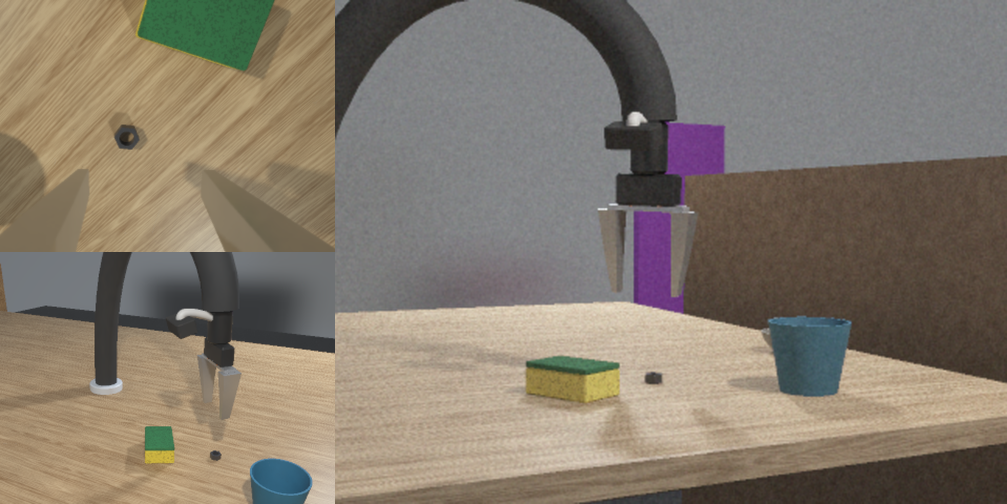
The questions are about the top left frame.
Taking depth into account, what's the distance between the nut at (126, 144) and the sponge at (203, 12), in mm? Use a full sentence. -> The vector from the nut at (126, 144) to the sponge at (203, 12) has a length of 121mm.
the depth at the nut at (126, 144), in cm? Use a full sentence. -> From the viewpoint of this photo, the nut at (126, 144) is 26.1cm away.
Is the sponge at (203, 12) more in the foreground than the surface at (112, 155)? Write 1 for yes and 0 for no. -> 1
